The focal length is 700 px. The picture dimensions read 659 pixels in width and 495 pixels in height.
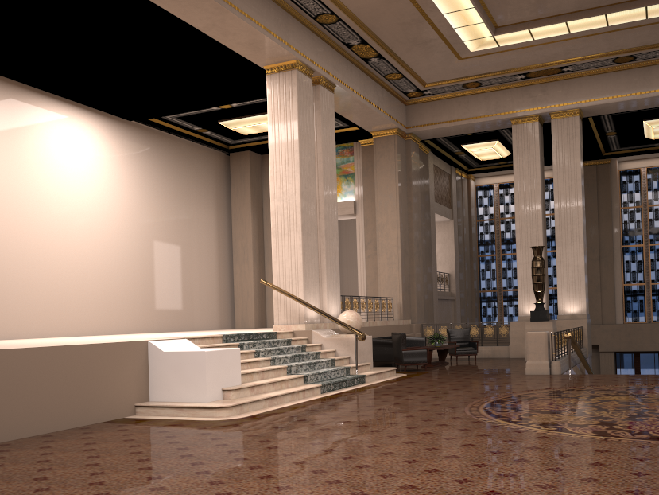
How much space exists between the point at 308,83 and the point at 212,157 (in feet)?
23.9

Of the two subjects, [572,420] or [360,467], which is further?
[572,420]

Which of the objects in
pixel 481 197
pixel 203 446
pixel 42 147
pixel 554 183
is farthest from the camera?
pixel 481 197

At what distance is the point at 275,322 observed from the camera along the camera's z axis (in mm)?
14173

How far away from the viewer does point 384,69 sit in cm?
1755

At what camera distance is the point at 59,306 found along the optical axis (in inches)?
615

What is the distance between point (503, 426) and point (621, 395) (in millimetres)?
3257

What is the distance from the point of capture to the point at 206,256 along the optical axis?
815 inches

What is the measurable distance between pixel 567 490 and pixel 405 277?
15109mm

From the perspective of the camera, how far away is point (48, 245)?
15.5 m

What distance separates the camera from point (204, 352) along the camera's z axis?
9016 mm

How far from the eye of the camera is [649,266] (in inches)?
935

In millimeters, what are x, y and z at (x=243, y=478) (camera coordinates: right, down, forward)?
(-643, 1722, 5125)

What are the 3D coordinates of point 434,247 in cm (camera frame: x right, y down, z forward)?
(331, 2, 2206)

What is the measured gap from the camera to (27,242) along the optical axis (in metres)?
15.0

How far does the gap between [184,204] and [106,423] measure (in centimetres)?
1215

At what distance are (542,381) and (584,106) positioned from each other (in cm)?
909

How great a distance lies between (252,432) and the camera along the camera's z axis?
287 inches

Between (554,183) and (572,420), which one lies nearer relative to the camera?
(572,420)

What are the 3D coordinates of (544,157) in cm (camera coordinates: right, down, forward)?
(724, -299, 2364)

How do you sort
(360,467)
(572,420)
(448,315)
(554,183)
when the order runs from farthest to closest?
(448,315)
(554,183)
(572,420)
(360,467)

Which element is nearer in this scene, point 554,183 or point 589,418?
point 589,418

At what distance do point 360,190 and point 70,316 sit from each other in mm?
8890
